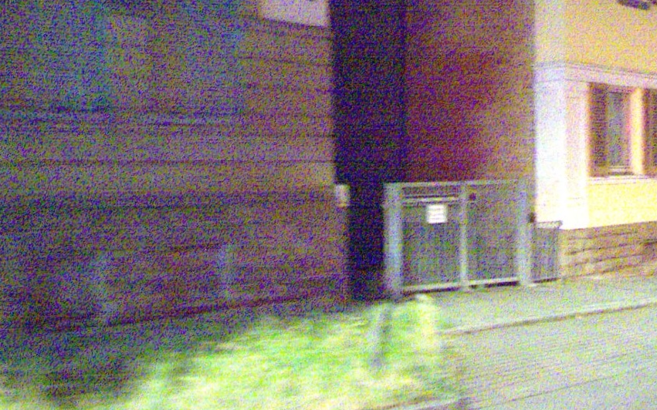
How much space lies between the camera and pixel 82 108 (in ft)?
25.0

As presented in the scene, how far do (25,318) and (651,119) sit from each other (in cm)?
1110

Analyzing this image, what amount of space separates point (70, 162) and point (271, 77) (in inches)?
97.3

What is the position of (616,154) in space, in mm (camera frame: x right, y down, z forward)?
(5393, -902, 13982)

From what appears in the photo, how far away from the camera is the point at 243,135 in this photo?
344 inches

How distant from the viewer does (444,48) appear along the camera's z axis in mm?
14523

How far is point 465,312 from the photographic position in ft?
30.3

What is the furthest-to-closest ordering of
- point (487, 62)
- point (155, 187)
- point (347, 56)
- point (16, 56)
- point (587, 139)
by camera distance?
1. point (347, 56)
2. point (487, 62)
3. point (587, 139)
4. point (155, 187)
5. point (16, 56)

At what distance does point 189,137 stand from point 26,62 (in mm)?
1723

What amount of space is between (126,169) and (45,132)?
848 millimetres

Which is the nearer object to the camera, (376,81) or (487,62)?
(487,62)

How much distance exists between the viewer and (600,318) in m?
9.33

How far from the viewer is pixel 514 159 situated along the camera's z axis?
13.3 m

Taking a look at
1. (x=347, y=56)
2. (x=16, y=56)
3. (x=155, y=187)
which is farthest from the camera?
(x=347, y=56)

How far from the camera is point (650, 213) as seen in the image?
13866 millimetres

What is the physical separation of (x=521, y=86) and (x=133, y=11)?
7.39 meters

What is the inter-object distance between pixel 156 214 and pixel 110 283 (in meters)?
0.79

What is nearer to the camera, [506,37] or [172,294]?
[172,294]

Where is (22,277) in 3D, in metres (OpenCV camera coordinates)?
(-2.82, 0.65, 7.33)

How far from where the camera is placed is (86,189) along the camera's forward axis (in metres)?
7.71

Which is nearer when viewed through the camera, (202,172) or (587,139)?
(202,172)

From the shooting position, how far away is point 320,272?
9.35 m

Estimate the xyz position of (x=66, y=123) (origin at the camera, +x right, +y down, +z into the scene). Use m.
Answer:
(-2.51, -0.76, 7.58)
